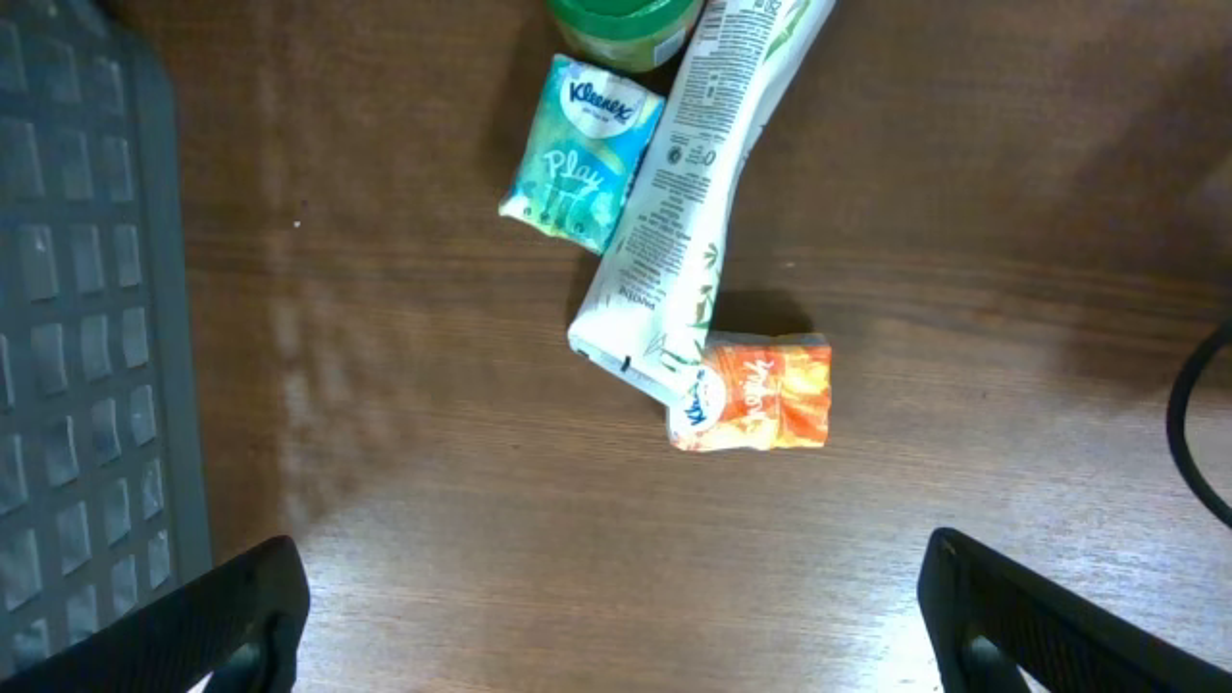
The vertical direction in the picture that takes the white tube to the green-lidded jar is up.
The vertical direction in the picture that takes the teal Kleenex pack to the white tube is down.
Toward the orange packet, the green-lidded jar must move in the image in this vertical direction: down.
